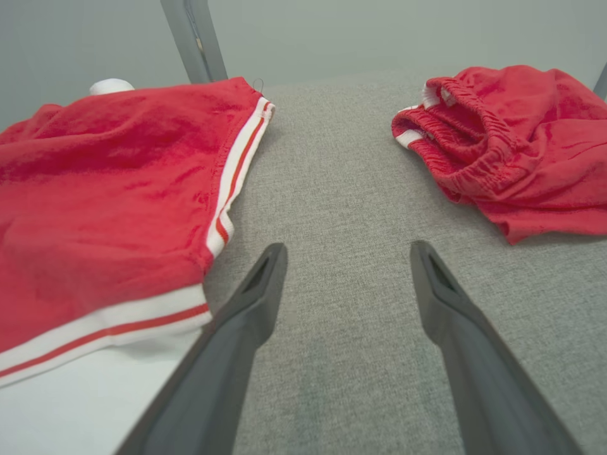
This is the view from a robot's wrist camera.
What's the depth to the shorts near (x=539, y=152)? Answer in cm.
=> 15.9
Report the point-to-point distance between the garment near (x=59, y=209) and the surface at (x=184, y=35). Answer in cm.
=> 52.7
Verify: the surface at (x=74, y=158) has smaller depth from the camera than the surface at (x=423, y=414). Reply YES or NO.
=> NO
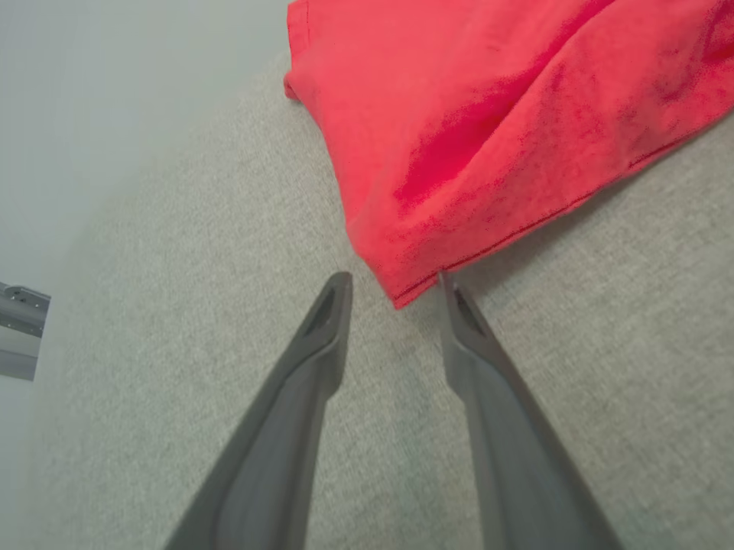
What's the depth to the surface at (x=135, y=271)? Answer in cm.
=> 25.9
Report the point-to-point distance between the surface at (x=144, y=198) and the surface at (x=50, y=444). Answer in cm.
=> 18.6
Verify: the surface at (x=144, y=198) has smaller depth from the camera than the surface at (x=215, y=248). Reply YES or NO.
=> NO
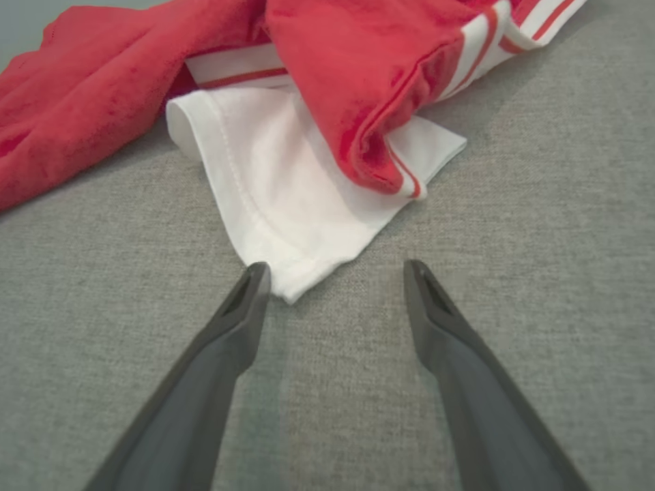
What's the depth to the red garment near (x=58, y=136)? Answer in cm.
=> 14.5
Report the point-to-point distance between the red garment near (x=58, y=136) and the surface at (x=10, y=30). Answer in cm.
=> 89.2
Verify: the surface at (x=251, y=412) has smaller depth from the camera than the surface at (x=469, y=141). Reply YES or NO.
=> YES
